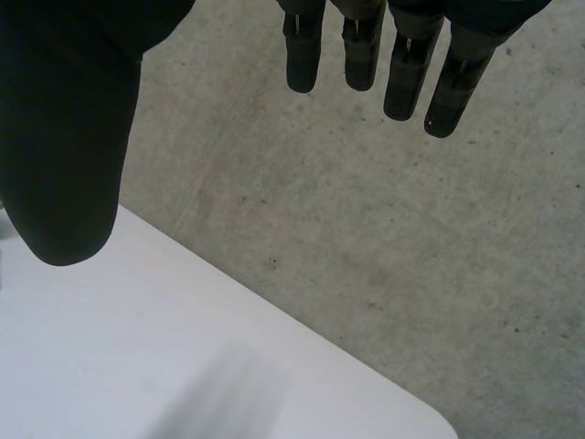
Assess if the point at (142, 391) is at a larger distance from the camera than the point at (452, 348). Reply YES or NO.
NO.
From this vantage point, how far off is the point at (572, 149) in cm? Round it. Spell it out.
Fifty-eight centimetres.
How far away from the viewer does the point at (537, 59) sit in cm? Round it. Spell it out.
Fifty-seven centimetres.
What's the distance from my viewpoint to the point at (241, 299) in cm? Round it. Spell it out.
Sixty-six centimetres.
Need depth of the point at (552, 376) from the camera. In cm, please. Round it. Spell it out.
Sixty-two centimetres.
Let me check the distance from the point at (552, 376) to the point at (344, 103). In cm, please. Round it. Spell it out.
Sixty centimetres.
